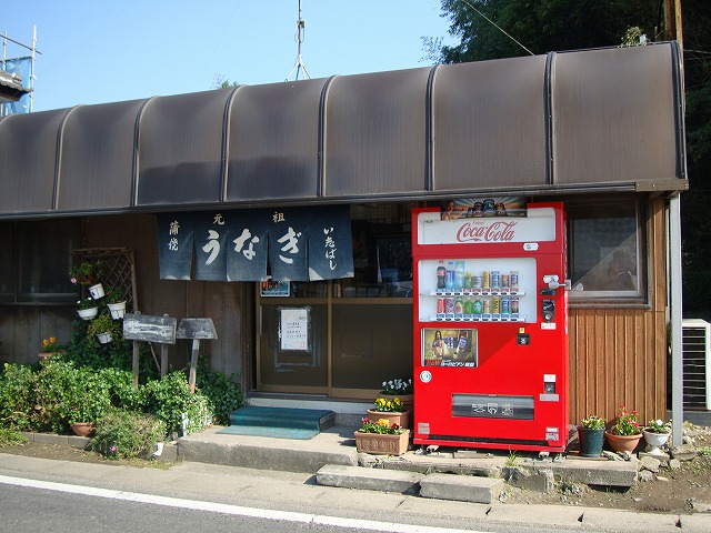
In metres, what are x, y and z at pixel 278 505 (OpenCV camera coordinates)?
(-0.81, 2.52, 6.82)

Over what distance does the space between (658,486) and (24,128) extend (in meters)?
10.4

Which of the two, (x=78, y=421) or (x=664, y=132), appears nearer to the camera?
(x=664, y=132)

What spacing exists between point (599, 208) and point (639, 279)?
39.2 inches

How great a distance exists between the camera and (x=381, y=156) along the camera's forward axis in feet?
26.7

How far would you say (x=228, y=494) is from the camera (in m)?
7.24

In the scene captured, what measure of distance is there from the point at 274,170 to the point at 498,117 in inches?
117

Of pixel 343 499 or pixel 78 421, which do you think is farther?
pixel 78 421

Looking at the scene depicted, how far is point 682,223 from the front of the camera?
16.4 meters

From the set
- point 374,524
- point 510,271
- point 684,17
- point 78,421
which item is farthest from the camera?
point 684,17

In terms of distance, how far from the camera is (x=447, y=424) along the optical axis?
779cm

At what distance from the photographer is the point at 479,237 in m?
7.74

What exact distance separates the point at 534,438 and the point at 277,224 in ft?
14.2

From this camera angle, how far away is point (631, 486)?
272 inches

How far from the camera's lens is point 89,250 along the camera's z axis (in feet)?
36.2

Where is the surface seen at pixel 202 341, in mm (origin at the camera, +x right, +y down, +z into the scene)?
(-2452, 1204, 10406)

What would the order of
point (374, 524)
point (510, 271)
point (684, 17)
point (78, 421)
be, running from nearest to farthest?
1. point (374, 524)
2. point (510, 271)
3. point (78, 421)
4. point (684, 17)

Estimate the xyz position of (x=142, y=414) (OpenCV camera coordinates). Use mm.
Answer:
(-3048, 2125, 9289)

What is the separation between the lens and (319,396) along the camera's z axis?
973 centimetres

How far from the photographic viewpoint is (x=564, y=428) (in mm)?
7418

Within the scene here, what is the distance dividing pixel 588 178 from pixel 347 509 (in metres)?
4.44

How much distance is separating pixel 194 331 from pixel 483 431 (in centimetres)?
443

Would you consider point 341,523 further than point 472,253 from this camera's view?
No
